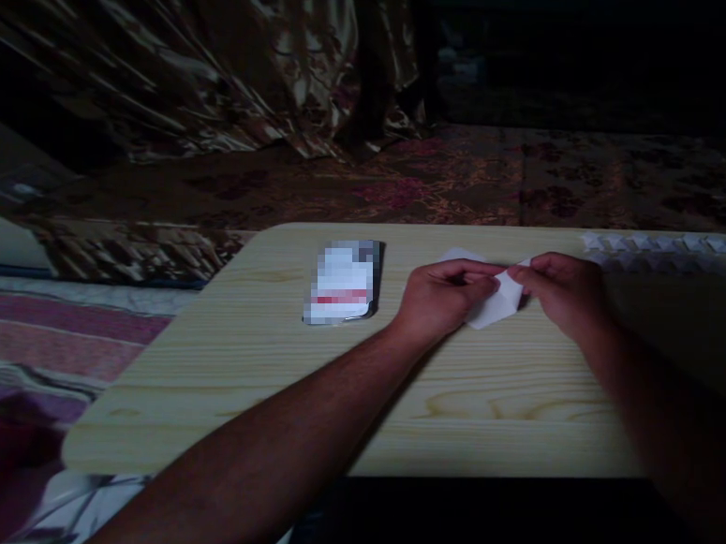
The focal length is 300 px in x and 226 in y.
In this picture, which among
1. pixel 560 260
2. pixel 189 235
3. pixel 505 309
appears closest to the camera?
pixel 560 260

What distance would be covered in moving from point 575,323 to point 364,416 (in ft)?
0.668

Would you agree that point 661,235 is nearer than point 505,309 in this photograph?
No

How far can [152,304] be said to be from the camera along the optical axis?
3.198 feet

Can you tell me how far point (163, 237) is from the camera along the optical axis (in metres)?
1.039

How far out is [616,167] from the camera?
2.524 feet

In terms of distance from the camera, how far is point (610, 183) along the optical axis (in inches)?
28.14

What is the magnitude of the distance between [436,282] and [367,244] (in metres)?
0.222

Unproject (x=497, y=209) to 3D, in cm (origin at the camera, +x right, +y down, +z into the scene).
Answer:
(34.7, -22.8, 74.7)

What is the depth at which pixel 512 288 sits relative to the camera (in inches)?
10.97

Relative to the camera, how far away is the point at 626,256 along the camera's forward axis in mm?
323

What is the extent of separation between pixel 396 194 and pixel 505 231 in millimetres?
527

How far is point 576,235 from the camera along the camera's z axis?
378 mm

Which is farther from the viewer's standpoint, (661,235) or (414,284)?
(661,235)

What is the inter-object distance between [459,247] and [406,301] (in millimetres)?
189

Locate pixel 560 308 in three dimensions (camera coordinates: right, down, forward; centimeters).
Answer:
(16.5, 4.6, 22.4)

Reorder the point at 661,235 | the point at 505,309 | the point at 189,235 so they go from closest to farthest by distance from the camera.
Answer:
the point at 505,309 < the point at 661,235 < the point at 189,235

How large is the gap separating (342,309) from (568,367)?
26.8 cm

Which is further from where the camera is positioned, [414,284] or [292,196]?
[292,196]

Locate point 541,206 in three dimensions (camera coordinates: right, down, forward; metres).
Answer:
(0.475, -0.244, 0.717)

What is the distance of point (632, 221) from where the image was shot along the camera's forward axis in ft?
1.914

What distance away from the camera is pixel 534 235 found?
0.404 metres

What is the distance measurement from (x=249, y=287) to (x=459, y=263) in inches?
11.84
